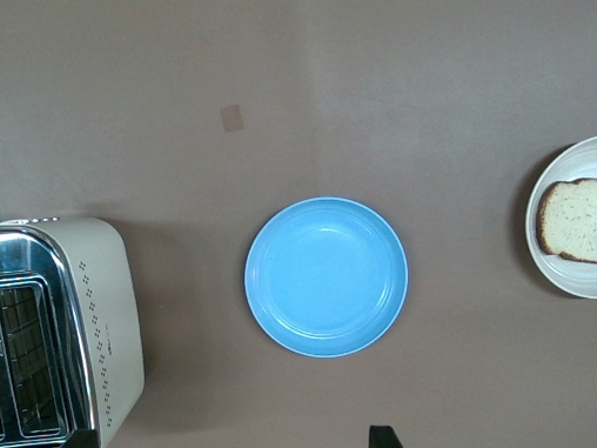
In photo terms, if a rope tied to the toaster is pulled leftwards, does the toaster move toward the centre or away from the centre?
Away from the centre.

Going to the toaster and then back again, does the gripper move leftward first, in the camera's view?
Yes.

